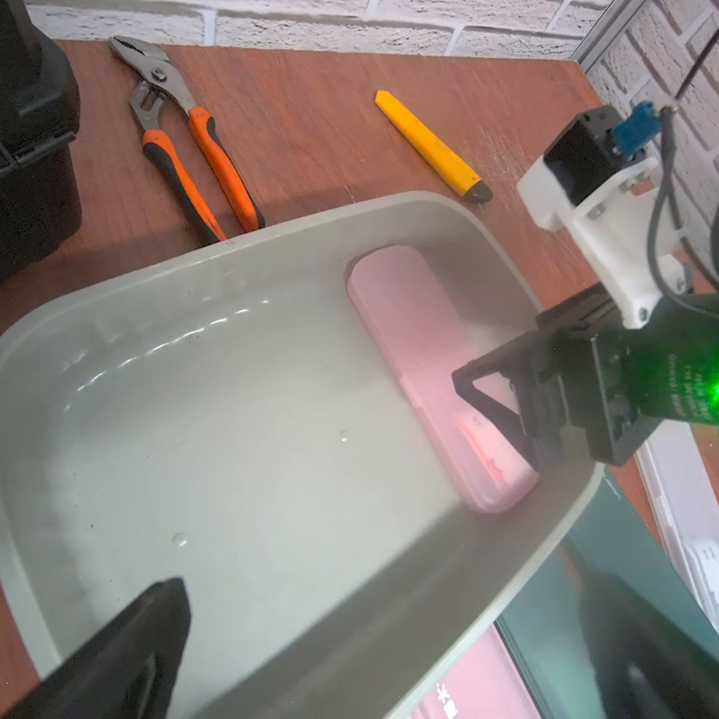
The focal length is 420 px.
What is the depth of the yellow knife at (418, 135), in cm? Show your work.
Physical span: about 15.7 cm
Endpoints: (376, 94), (484, 201)
Apparent span = sqrt((484 - 376)^2 + (201 - 94)^2) = 152 px
Depth = focal length * physical span / apparent span = 420 * 15.7 / 152 = 43.4 cm
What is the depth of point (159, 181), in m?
0.325
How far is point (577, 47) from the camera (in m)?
0.671
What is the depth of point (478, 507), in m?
0.312
